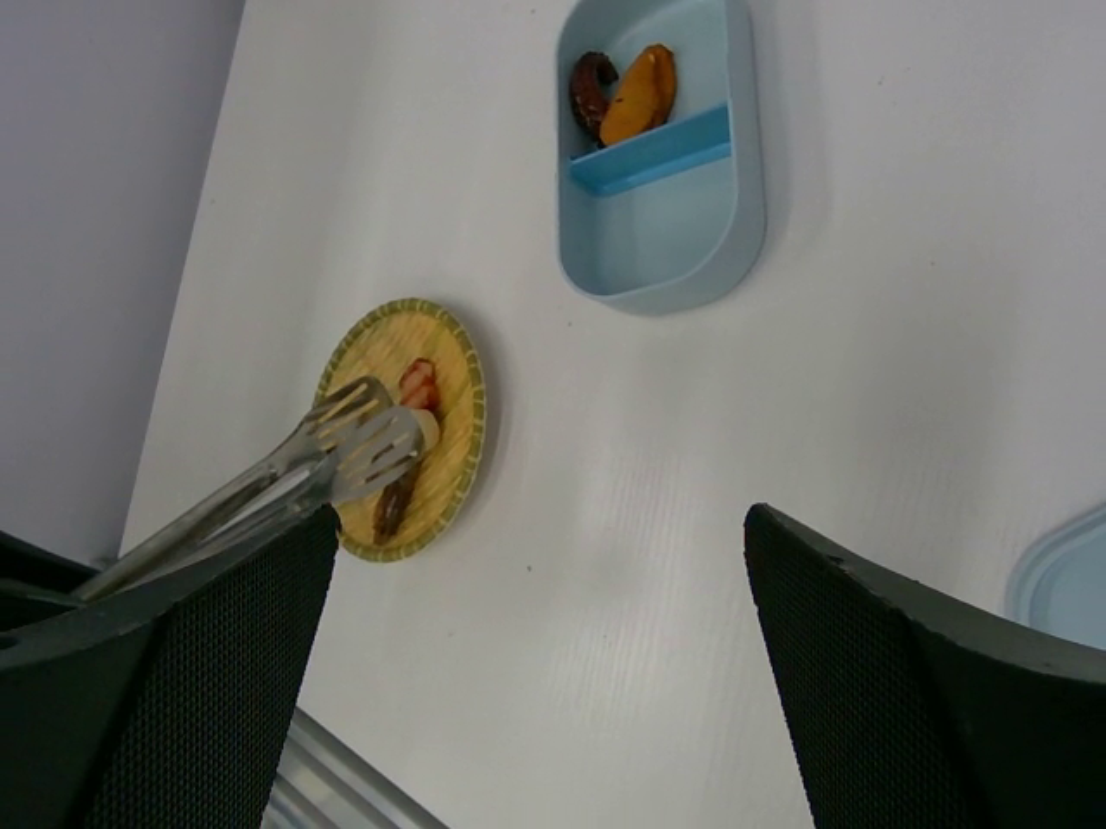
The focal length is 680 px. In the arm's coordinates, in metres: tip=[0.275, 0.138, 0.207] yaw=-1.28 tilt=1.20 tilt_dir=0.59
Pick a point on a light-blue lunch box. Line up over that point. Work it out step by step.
Light-blue lunch box: at (666, 234)
Where the gripper would land: (805, 545)
Offset right in the picture ≈ -0.059 m
Offset up in the picture ≈ 0.168 m
Picture right, in the arm's axes = (cos(yaw), sin(yaw)) = (cos(-1.28), sin(-1.28)) = (0.287, -0.958)
Picture up, in the arm's axes = (-sin(yaw), cos(yaw)) = (0.958, 0.287)
Move = offset right × picture right + offset up × picture up = -0.059 × (0.287, -0.958) + 0.168 × (0.958, 0.287) = (0.144, 0.105) m
Goal = tip + move = (0.275, 0.138) + (0.144, 0.105) = (0.419, 0.243) m
Distance to move = √(0.144² + 0.105²) = 0.178 m
Lined up to begin with (within 0.02 m)? 0.178 ≥ 0.02, so no
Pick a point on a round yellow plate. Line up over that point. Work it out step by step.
Round yellow plate: at (467, 415)
Where the gripper would land: (805, 545)
Offset right in the picture ≈ -0.194 m
Offset up in the picture ≈ 0.084 m
Picture right, in the arm's axes = (cos(yaw), sin(yaw)) = (cos(-1.28), sin(-1.28)) = (0.287, -0.958)
Picture up, in the arm's axes = (-sin(yaw), cos(yaw)) = (0.958, 0.287)
Move = offset right × picture right + offset up × picture up = -0.194 × (0.287, -0.958) + 0.084 × (0.958, 0.287) = (0.025, 0.210) m
Goal = tip + move = (0.275, 0.138) + (0.025, 0.210) = (0.300, 0.348) m
Distance to move = √(0.025² + 0.210²) = 0.211 m
Lined up to begin with (within 0.02 m)? 0.211 ≥ 0.02, so no
